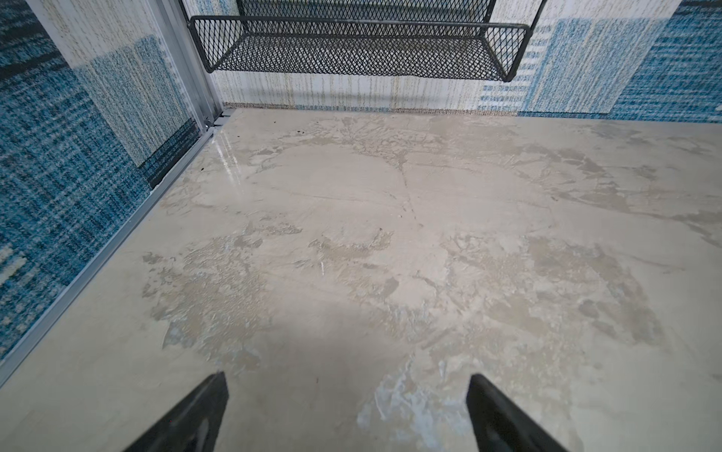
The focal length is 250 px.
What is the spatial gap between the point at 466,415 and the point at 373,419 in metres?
0.053

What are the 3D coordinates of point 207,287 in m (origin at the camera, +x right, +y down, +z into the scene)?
(-0.108, 0.051, 0.198)

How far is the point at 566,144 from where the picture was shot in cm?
31.6

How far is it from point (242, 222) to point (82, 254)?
0.610ft

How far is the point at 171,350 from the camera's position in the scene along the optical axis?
0.168 metres

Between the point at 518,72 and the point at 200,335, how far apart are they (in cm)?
48.2

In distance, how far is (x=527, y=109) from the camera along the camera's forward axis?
396 millimetres

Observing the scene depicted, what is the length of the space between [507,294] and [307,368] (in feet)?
0.498

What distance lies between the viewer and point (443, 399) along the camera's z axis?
147 millimetres

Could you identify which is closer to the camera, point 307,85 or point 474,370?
point 474,370

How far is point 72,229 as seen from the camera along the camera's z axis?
0.843ft

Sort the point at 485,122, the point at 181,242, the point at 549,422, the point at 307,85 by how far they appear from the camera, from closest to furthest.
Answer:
the point at 549,422, the point at 181,242, the point at 485,122, the point at 307,85

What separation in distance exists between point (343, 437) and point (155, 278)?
0.179 meters

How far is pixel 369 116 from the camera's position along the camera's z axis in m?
0.373

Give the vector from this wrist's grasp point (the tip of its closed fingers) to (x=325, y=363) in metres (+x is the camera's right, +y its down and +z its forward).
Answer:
(-0.013, 0.036, 0.067)

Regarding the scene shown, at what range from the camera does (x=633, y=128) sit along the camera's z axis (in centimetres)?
33.7

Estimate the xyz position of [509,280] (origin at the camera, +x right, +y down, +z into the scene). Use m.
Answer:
(0.127, 0.046, 0.196)

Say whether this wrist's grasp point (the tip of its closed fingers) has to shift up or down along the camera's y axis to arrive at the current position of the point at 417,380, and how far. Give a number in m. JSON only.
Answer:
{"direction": "down", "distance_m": 0.042}

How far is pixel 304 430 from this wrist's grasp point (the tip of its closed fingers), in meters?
0.077

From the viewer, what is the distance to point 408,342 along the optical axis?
0.551 feet

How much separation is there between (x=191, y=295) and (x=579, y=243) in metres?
0.323

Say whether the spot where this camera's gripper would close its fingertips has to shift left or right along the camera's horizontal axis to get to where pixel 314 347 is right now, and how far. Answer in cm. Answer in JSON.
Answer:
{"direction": "left", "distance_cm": 2.1}

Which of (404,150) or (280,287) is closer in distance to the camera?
(280,287)

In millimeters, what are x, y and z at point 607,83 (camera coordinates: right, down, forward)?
(375, -179, 363)

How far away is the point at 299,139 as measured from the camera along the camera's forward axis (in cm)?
33.9

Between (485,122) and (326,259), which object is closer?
(326,259)

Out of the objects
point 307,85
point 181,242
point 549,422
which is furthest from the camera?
point 307,85
